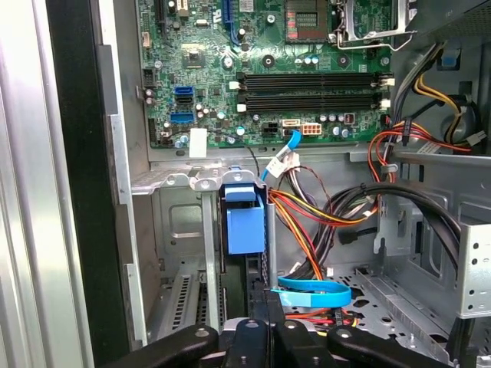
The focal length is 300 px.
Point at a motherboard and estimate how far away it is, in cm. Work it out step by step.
Position in the image: (249, 70)
Endpoints: (143, 74), (390, 68)
Size in the image = sqrt((390 - 143)^2 + (74 - 68)^2) = 247 px
Real size: about 24.4 cm
Distance from the camera = focal length * real size / size in the image = 300 * 24.4 / 247 = 29.6 cm
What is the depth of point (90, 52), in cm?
13.6
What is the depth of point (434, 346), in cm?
21.6
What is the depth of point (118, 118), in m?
0.147
